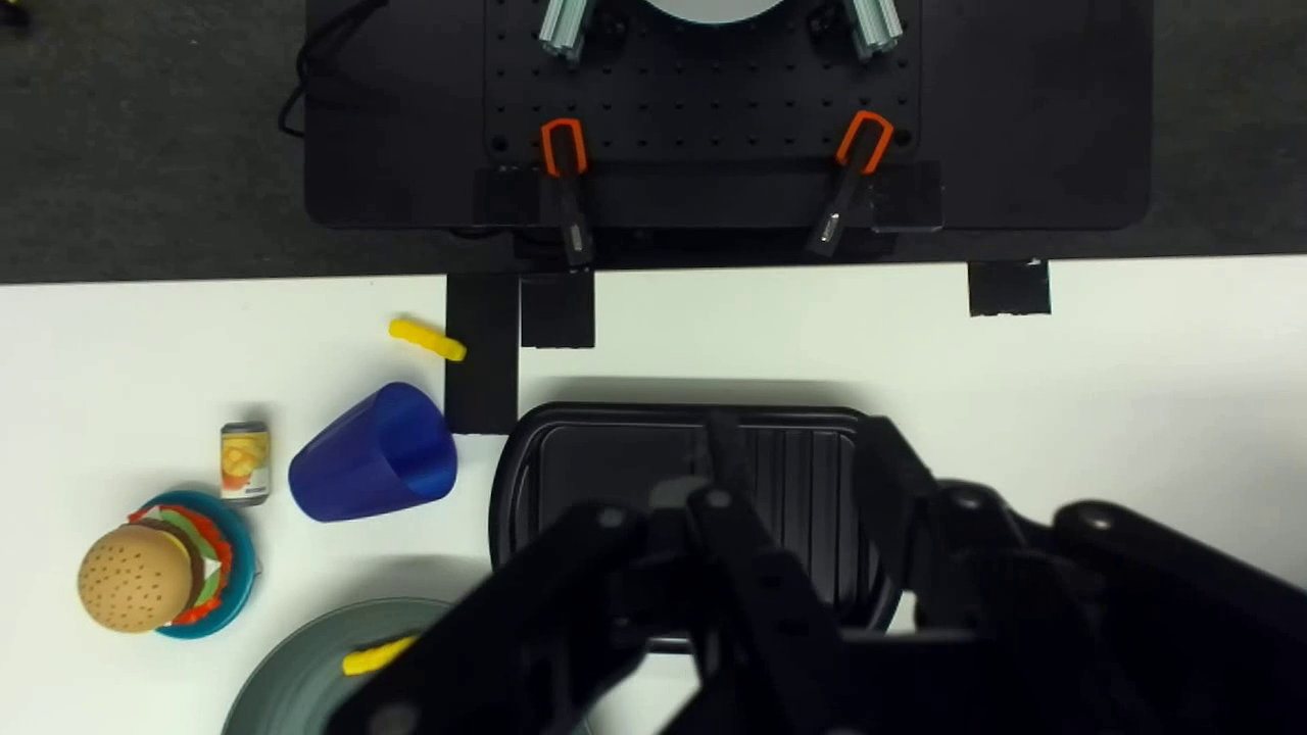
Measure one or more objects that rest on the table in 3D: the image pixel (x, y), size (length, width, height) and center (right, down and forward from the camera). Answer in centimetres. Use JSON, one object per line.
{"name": "blue plastic cup", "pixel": [394, 450], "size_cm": [8.9, 7.5, 6.8], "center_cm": [-18.1, 5.6, 47.3]}
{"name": "small food can", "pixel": [244, 446], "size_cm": [5.1, 2.5, 1.9], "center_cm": [-27.4, 6.5, 50.7]}

